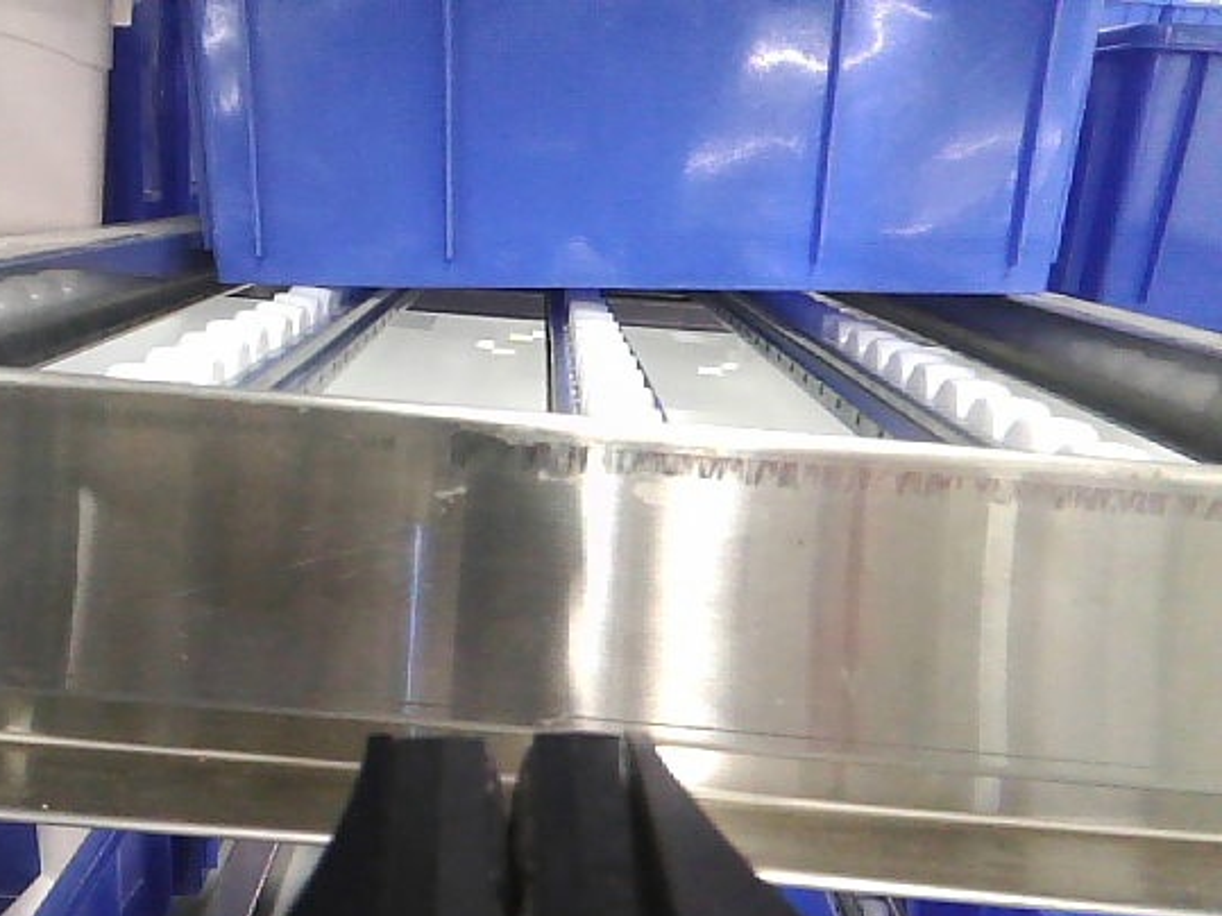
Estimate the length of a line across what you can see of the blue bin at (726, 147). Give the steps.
Actual span ≈ 43.1 cm
Edges: (202, 147), (1078, 147)
Span in pixels = 1078 - 202 = 876 px
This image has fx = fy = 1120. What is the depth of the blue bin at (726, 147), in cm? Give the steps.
Distance = focal length * actual span / span in pixels = 1120 * 43.1 / 876 = 55.1 cm
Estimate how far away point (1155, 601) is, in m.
0.21
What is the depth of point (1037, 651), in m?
0.22
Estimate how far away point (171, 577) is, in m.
0.22
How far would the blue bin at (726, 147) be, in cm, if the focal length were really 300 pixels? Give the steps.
Distance = focal length * actual span / span in pixels = 300 * 43.1 / 876 = 14.8 cm
